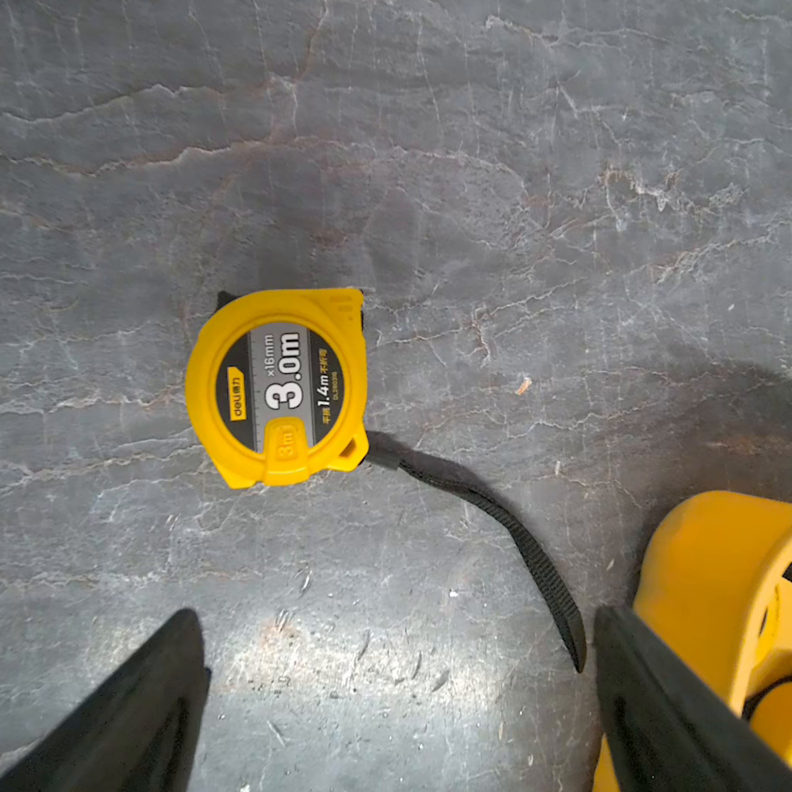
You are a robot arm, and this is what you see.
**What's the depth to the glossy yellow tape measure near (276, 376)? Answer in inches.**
5.9 inches

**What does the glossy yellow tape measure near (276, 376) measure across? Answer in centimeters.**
5.6 centimeters

